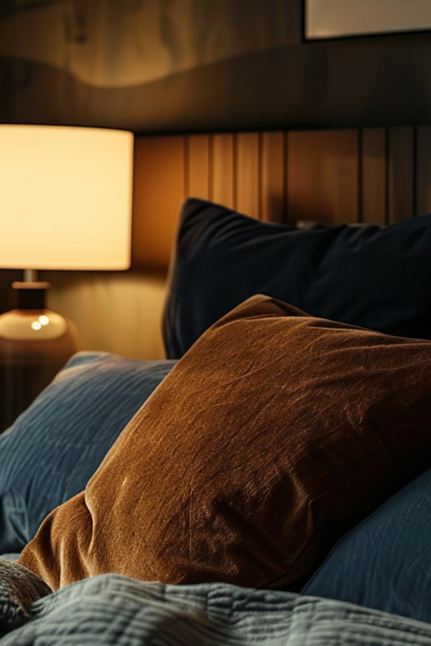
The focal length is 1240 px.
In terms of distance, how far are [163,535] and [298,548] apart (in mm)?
166

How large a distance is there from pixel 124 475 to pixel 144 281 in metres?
1.38

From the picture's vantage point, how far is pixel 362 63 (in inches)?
104

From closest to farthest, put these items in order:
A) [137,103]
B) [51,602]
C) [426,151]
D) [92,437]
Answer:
1. [51,602]
2. [92,437]
3. [426,151]
4. [137,103]

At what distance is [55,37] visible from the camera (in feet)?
10.2

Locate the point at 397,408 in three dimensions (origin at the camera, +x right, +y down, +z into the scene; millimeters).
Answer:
(222, 105, 1510)

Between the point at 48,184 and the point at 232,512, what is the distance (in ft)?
4.39

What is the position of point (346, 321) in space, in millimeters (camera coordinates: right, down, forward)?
(210, -3, 1979)

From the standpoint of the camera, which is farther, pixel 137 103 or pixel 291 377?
pixel 137 103

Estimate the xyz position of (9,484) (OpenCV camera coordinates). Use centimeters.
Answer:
(-32, 25, 192)

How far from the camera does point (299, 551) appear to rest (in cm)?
149

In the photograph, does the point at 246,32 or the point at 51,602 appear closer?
the point at 51,602

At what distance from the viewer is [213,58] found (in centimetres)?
286

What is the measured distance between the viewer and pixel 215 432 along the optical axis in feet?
5.10

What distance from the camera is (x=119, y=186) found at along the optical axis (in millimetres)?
2731

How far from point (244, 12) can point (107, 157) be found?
1.52ft

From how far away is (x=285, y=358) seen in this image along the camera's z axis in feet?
5.31

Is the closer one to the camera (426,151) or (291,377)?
(291,377)

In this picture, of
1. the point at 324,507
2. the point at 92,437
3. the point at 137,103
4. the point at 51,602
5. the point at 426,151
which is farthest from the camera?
the point at 137,103

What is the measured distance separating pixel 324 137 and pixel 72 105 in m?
0.77

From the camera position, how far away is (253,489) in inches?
58.5

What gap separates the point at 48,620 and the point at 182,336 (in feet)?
3.63

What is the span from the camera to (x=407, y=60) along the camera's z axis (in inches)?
101
